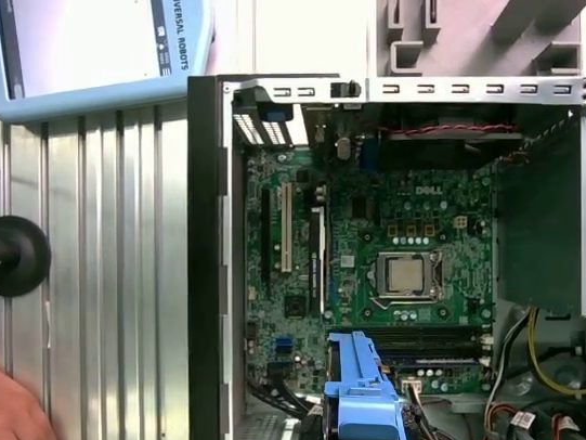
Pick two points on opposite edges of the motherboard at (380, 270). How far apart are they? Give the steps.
Physical span ≈ 24.2 cm
Opposite edges: (247, 269), (492, 271)
Span in the image = √((492 - 247)² + (271 - 269)²) = 245 px
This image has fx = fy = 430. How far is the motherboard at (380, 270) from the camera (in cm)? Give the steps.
Distance from the camera = focal length × physical span / span in the image = 430 × 24.2 / 245 = 42.5 cm
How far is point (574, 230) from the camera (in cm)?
29.2
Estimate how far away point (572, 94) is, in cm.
27.0
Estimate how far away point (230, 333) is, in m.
0.27
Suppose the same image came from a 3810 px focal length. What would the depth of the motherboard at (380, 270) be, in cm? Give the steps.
Distance from the camera = focal length × physical span / span in the image = 3810 × 24.2 / 245 = 376.3 cm
